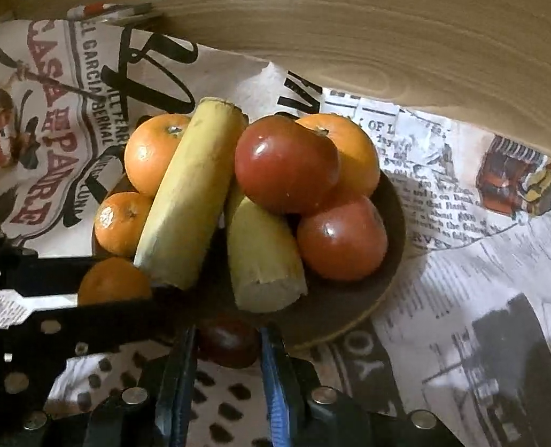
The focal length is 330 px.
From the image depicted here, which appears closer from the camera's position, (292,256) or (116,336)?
(116,336)

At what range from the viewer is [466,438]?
0.380ft

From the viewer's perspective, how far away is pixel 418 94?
0.270 m

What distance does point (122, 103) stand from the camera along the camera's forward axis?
254mm

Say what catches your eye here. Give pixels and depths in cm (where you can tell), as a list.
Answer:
- wooden panel [341,6]: 24.0 cm
- plate [384,273]: 16.4 cm
- newspaper [528,284]
- small plum [229,343]: 11.1 cm

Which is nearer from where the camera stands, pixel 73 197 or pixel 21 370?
pixel 21 370

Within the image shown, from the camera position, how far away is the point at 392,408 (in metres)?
0.131

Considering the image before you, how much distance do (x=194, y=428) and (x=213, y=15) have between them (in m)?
0.341

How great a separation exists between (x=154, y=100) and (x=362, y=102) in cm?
19.0

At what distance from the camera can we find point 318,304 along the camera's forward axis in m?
0.158

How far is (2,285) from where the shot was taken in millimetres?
105

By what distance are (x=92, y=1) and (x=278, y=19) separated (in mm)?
233

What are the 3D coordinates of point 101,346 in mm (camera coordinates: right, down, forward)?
(-60, 43, 97)

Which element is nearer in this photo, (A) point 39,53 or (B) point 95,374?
(B) point 95,374

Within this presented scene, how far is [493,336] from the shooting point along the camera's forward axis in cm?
15.2

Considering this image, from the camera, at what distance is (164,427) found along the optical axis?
0.209 ft

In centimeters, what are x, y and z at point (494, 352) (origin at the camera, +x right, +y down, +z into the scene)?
(12.7, 6.7, 14.6)
